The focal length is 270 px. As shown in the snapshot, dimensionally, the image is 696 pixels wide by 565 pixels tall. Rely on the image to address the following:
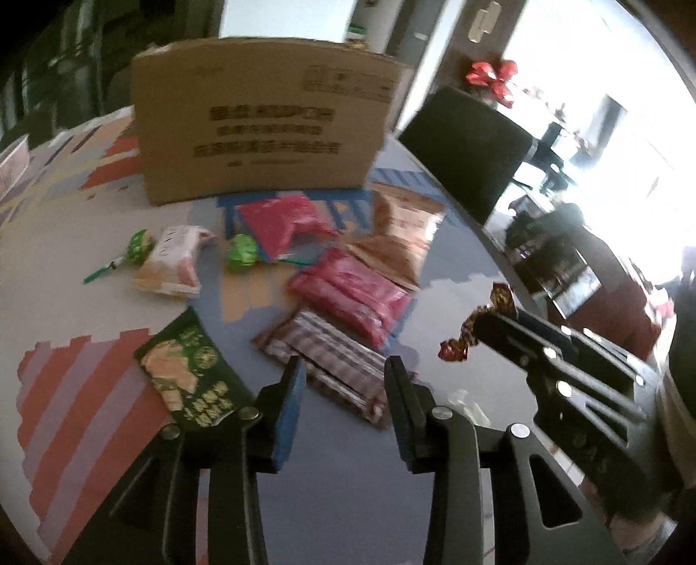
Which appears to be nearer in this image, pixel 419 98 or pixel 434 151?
pixel 434 151

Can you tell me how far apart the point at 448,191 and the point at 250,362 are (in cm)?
69.6

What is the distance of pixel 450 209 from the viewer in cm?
31.2

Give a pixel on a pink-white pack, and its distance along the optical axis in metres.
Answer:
[173,265], 0.148 metres

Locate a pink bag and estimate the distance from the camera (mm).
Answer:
[282, 226], 186 mm

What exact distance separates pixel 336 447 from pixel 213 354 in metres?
0.088

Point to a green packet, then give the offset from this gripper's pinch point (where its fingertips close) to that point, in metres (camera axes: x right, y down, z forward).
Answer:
(191, 374), offset (-0.086, 0.010, -0.002)

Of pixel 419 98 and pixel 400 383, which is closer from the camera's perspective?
pixel 400 383

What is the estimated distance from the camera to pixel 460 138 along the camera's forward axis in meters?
0.592

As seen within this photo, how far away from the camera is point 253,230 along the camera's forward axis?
0.605 feet

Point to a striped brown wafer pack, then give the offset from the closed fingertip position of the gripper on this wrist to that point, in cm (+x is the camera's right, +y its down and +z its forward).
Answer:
[321,357], offset (-1.4, 0.2, 2.6)

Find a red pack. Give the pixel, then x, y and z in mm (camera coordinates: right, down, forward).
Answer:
(353, 296), at (5, 0, 178)

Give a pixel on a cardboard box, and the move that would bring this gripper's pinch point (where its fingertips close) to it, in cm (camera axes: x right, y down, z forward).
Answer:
(260, 126), offset (-6.9, -17.3, 4.9)

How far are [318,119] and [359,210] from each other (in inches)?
4.00

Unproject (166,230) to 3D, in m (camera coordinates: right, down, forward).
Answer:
(-0.127, -0.046, 0.155)

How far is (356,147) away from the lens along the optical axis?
0.229m

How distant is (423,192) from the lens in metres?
0.319

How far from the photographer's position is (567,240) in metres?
0.399

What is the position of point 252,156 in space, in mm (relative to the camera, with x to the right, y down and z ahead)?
(-81, -122, 202)

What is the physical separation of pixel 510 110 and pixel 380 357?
3409 mm

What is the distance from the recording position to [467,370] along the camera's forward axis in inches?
7.28

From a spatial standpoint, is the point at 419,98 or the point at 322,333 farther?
the point at 419,98

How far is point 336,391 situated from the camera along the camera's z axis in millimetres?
148
